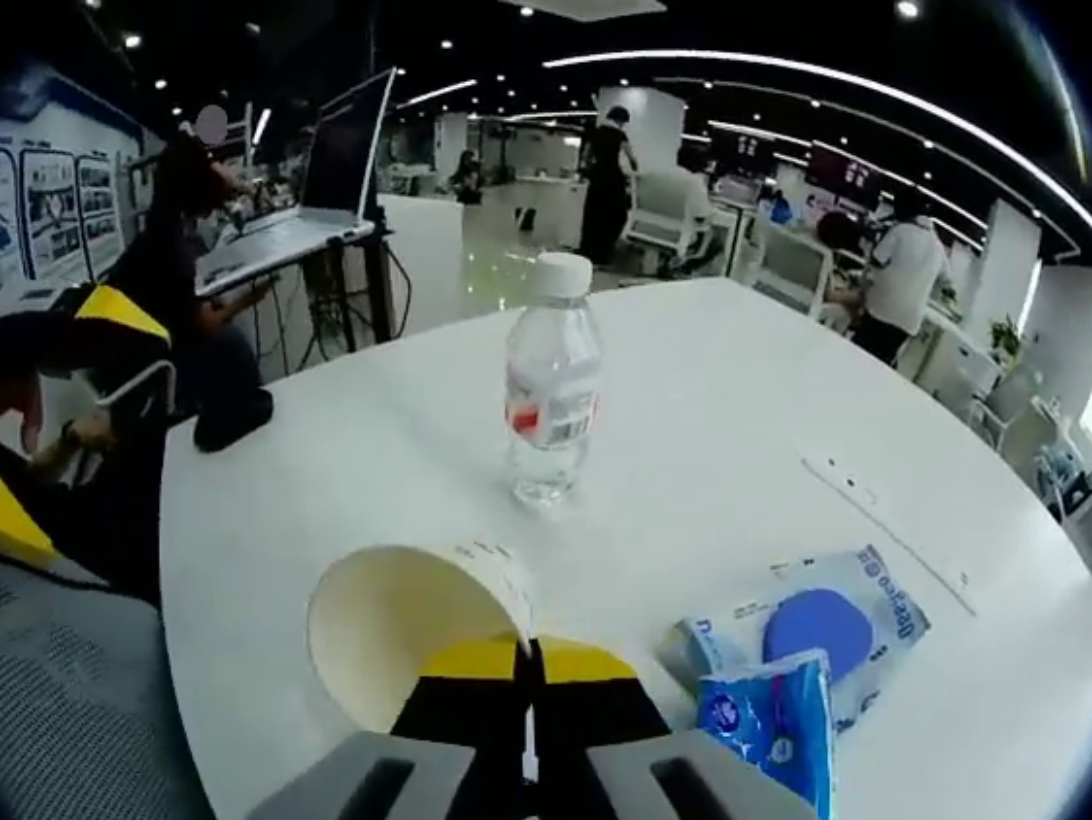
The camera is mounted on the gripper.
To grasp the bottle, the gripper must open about 6 cm.
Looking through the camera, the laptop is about 49 cm away.
